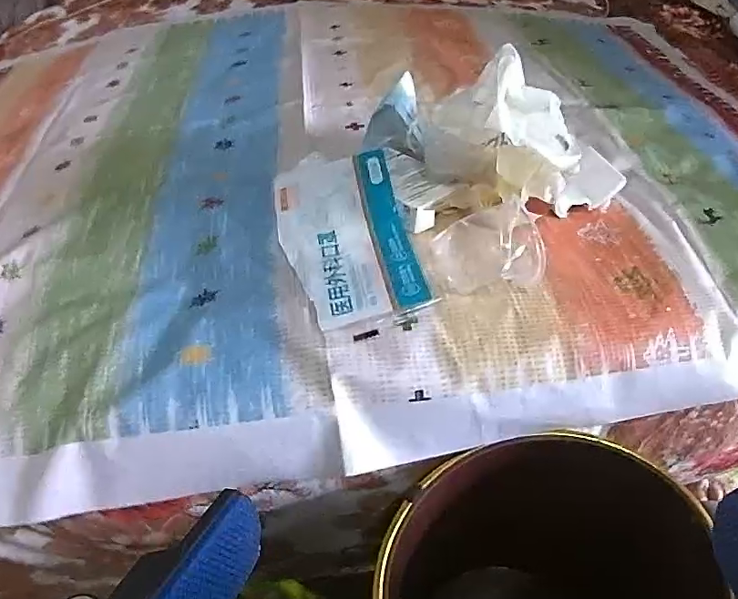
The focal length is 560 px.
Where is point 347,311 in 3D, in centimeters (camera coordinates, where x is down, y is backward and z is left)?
(0.8, -38.4, 1.5)

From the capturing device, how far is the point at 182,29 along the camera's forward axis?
86.6cm

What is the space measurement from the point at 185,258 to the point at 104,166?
0.214 m

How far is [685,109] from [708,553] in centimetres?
64.7

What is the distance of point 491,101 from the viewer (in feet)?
1.277

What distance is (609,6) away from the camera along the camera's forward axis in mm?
1043

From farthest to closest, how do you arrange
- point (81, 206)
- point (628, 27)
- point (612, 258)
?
point (628, 27) → point (81, 206) → point (612, 258)

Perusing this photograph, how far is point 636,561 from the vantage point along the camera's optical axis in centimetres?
39.9

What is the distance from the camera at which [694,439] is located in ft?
1.331

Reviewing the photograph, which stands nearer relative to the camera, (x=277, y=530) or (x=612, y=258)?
(x=277, y=530)

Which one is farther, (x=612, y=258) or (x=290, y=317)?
(x=612, y=258)

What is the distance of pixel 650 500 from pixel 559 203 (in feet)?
0.901

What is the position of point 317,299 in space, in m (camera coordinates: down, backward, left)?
(-0.001, -0.396, 0.037)

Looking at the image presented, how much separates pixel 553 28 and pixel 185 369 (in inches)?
35.18

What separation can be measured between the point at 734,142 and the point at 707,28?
0.609 metres

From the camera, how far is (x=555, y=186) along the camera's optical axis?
1.466 feet

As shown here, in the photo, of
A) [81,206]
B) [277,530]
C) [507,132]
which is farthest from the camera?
[81,206]

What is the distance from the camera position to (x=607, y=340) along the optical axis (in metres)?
0.381

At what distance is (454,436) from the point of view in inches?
14.33

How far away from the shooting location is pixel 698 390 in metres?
0.384

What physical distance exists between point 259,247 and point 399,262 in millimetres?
120

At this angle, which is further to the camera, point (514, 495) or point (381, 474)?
point (514, 495)

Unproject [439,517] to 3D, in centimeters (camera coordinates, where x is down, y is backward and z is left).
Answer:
(16.6, -40.3, -5.0)
